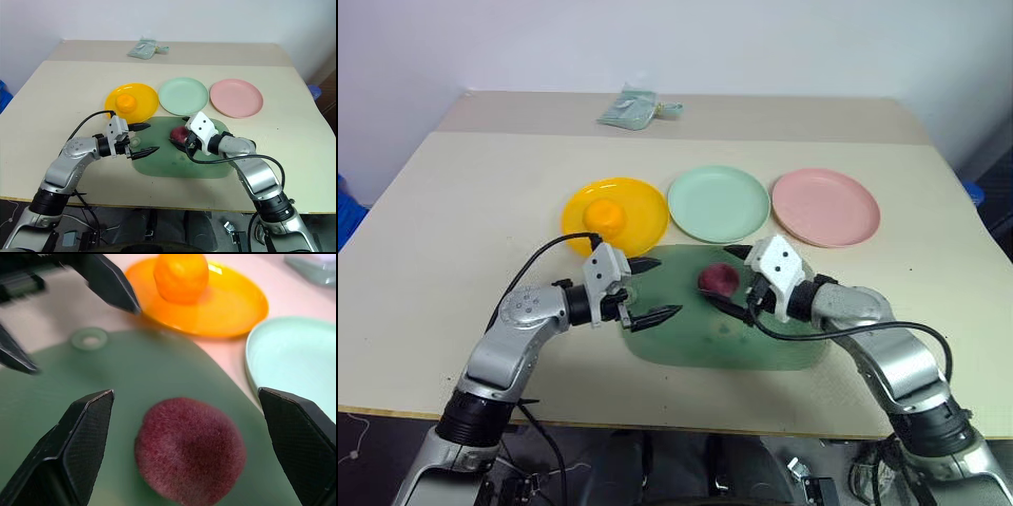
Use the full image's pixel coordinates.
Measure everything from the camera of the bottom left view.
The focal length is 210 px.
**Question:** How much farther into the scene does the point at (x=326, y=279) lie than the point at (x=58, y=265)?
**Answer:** 275 mm

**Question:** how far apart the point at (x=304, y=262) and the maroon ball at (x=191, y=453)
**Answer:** 518 mm

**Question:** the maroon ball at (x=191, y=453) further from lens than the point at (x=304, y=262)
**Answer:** no

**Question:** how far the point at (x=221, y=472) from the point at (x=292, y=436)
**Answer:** 48 mm

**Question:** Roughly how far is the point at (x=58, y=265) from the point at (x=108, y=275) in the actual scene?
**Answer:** 40 mm

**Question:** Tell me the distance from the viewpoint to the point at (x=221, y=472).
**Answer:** 109 mm

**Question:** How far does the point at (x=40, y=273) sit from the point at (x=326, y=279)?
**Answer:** 520 mm

